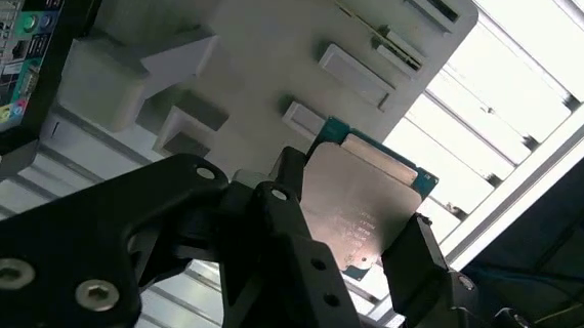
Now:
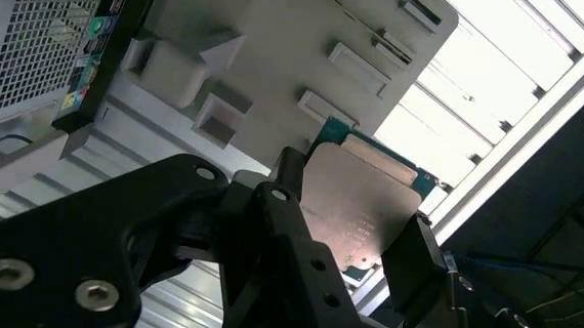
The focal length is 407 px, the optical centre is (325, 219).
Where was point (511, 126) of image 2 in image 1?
[538, 143]
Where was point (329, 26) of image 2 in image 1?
[320, 23]
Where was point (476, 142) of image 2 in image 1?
[496, 162]
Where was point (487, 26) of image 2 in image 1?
[512, 23]
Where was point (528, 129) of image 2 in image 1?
[558, 146]
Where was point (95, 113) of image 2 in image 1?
[40, 128]
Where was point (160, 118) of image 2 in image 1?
[120, 133]
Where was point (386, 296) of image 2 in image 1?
out of view
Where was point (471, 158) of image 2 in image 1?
[489, 179]
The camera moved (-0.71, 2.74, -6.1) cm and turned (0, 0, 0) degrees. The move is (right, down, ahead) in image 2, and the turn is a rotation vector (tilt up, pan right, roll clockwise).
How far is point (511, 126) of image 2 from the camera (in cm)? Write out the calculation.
Match in image 1: (538, 143)
Lens distortion: small
Corrected for the turn = (538, 143) rotated by (0, 0, 0) degrees = (538, 143)
Disparity in x = 538 - 511 = 27 px
Pixels from centre = 538 - 325 = 213 px
Depth = (focal length * move right - pixels from centre * move ahead) / disparity = (407 * (-0.71) - 213 * (-6.1)) / 27 = (-288.97 - (-1299.3)) / 27 = 1010.33 / 27 = 37.4 cm
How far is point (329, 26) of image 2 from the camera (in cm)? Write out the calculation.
Match in image 1: (320, 23)
Lens distortion: small
Corrected for the turn = (320, 23) rotated by (0, 0, 0) degrees = (320, 23)
Disparity in x = 320 - 329 = -9 px, too small to triangulate
Depth by eye: about 33.7 cm
